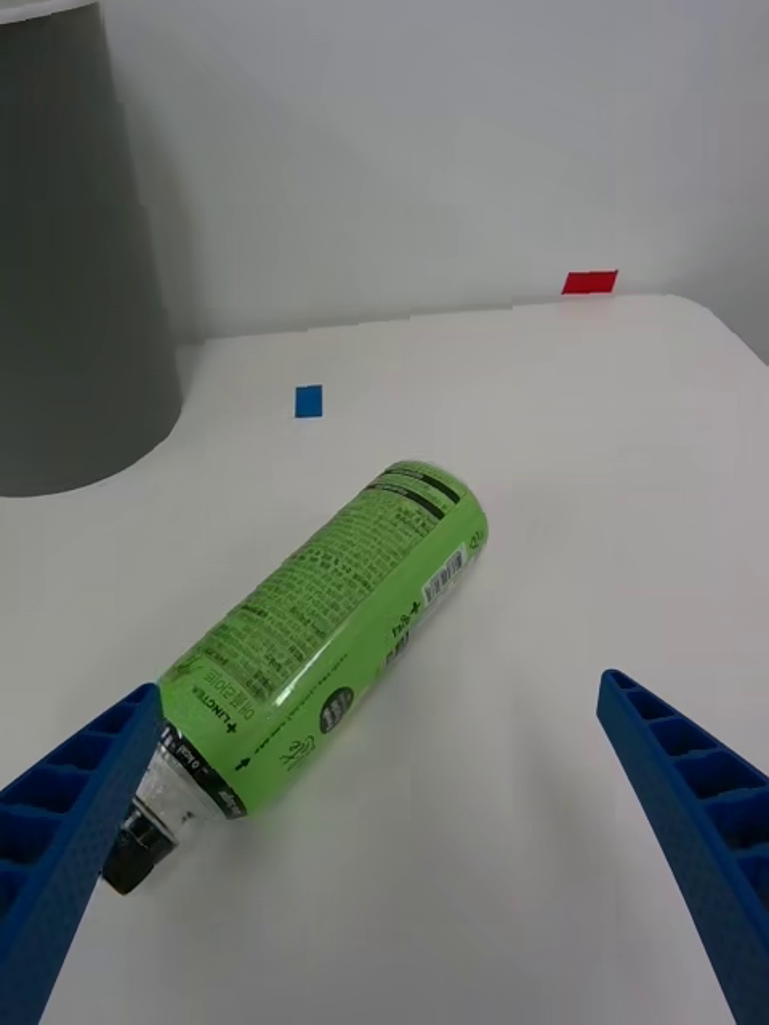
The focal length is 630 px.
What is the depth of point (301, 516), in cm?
36.4
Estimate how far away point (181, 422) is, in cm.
43.4
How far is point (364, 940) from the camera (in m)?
0.217
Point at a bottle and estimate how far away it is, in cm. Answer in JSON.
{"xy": [241, 713], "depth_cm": 21.5}
